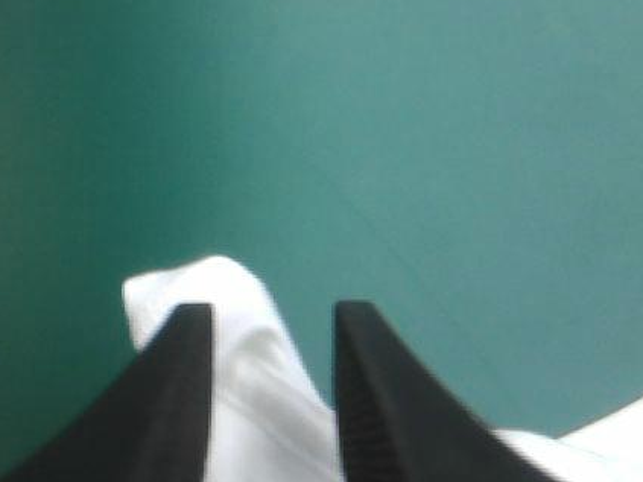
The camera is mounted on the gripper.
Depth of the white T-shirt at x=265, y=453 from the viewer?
24.4 cm

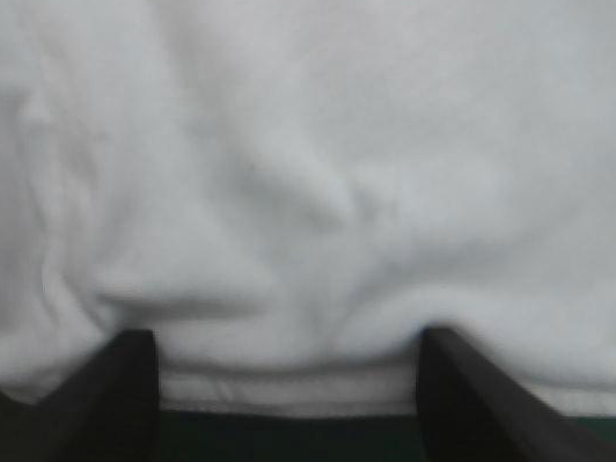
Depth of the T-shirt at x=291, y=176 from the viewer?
11.1 cm

